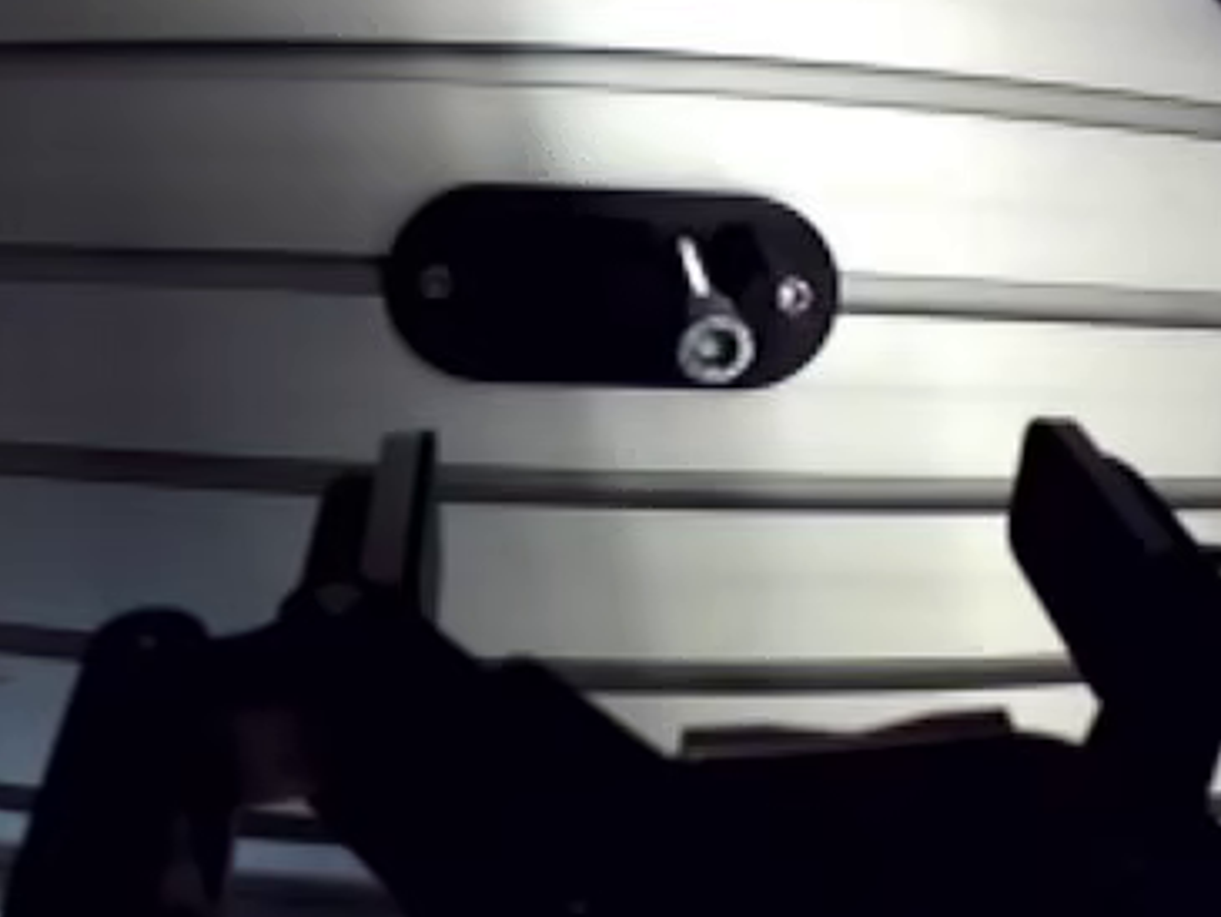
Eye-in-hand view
Q1. How broad is the black oval holder?
A: 0.05 m B: 0.10 m
A1. A

Q2. How long is the black oval holder physically?
A: 0.11 m B: 0.21 m C: 0.41 m
A2. A

Q3. Give me the depth of the slotted aluminium table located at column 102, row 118.
A: 0.29 m B: 0.14 m
A3. A

